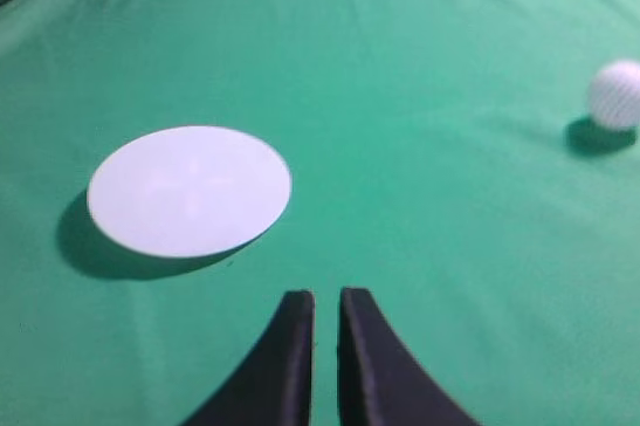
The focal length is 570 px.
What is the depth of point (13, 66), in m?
0.513
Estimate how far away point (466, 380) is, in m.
0.243
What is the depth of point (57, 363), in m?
0.265
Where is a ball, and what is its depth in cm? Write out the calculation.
Location: (624, 90)
Endpoints: (623, 60), (623, 130)
Span in pixels = 130 - 60 = 70 px
Actual span ≈ 4.3 cm
Distance from the camera = focal length × actual span / span in pixels = 570 × 4.3 / 70 = 35.0 cm
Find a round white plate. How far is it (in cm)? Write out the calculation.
Location: (184, 192)
Endpoints: (88, 191), (290, 191)
Span in pixels = 290 - 88 = 202 px
Actual span ≈ 11.8 cm
Distance from the camera = focal length × actual span / span in pixels = 570 × 11.8 / 202 = 33.3 cm
